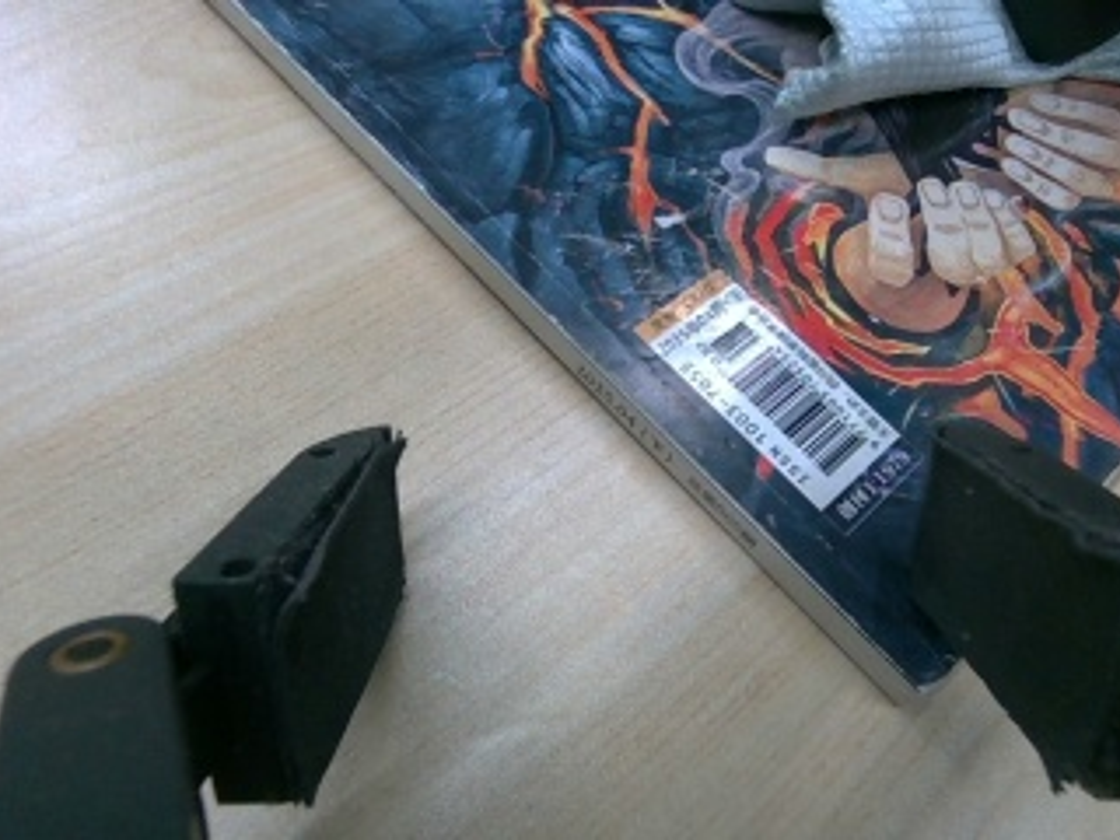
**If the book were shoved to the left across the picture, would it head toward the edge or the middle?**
the middle

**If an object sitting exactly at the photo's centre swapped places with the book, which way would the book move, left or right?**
left

